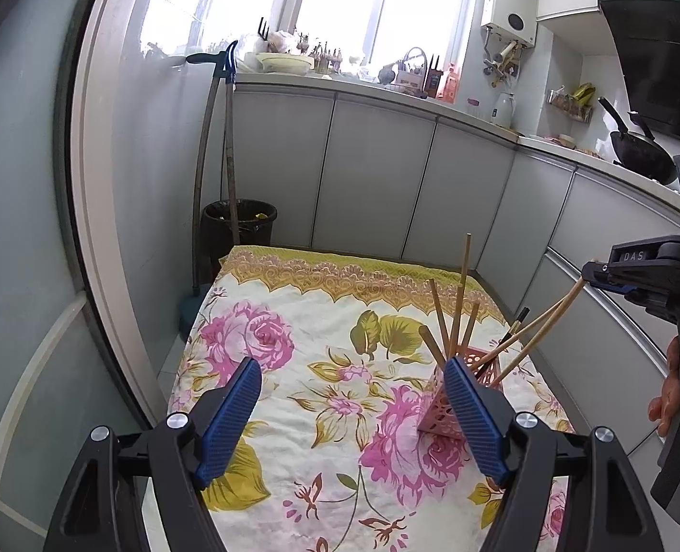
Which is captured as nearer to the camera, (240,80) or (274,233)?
(240,80)

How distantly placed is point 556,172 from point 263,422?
1.150m

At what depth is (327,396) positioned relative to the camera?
358 mm

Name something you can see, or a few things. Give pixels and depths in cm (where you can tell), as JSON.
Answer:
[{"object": "black liner", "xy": [244, 223]}, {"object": "pink perforated plastic utensil holder", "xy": [439, 413], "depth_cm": 30.5}]

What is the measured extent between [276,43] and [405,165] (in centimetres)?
99.9

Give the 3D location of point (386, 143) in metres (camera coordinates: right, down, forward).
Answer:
(0.172, -0.503, 1.037)

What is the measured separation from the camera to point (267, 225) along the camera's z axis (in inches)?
36.34

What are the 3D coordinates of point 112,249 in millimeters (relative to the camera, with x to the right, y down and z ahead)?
(-282, -35, 286)

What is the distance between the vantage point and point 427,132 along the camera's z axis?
1.019 meters

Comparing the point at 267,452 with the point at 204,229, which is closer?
the point at 267,452

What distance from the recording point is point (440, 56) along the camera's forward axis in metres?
1.349

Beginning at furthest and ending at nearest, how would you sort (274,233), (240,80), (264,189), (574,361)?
(274,233), (264,189), (240,80), (574,361)

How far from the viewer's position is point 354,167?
107.8cm

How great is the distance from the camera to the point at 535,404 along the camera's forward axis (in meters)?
0.369

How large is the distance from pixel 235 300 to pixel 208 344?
10.7 centimetres

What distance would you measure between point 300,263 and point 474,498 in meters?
0.530

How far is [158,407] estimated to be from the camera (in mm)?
408

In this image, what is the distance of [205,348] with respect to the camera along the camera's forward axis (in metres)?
0.381
